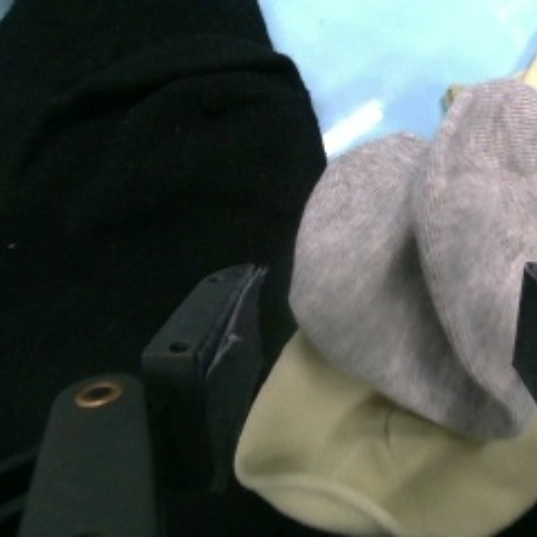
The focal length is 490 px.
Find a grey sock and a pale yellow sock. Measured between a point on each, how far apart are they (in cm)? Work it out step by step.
Grey sock: pixel (361, 300), depth: about 11.1 cm
Pale yellow sock: pixel (368, 473), depth: about 11.6 cm
Difference across the image: about 4.1 cm
Depth difference = 11.6 - 11.1 = 0.5 cm
Straight-line distance = sqrt(difference across the image^2 + depth difference^2) = sqrt(4.1^2 + 0.5^2) = 4.1 cm
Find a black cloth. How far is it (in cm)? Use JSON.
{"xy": [97, 171], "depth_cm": 11.0}
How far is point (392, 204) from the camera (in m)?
0.12
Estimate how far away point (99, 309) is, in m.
0.11
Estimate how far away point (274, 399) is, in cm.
12.3
